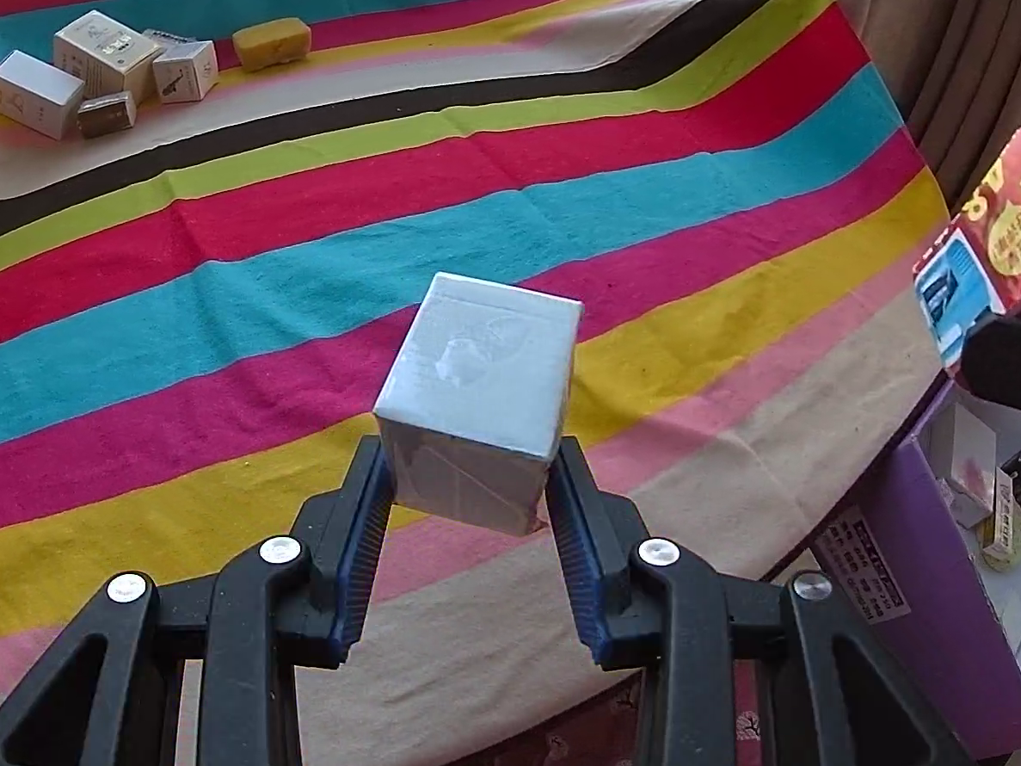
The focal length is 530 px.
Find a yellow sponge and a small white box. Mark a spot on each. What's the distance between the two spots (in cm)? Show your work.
Yellow sponge: at (273, 44), depth: about 39.4 cm
Small white box: at (480, 397), depth: about 9.0 cm
Offset in the image plane: about 29.4 cm
Depth offset = 39.4 - 9.0 = 30.4 cm
Distance = sqrt(offset in the image plane^2 + depth offset^2) = sqrt(29.4^2 + 30.4^2) = 42.3 cm
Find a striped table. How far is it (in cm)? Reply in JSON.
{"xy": [149, 268], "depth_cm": 23.6}
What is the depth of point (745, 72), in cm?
40.0
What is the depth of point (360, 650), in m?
0.137
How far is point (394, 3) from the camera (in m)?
0.478
